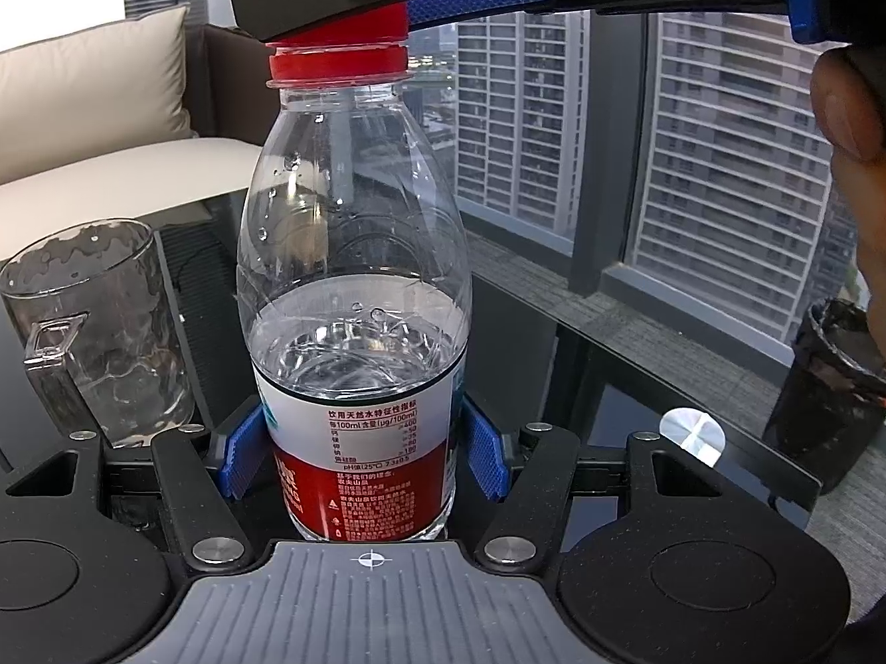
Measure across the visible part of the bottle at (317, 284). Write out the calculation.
Actual span ≈ 5.5 cm
Edge pixels: (237, 295), (466, 264)
Apparent span = √((466 − 237)² + (295 − 264)²) = 231 px
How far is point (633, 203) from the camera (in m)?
1.12
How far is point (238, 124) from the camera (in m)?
1.18
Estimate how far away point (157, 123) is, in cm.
112.9
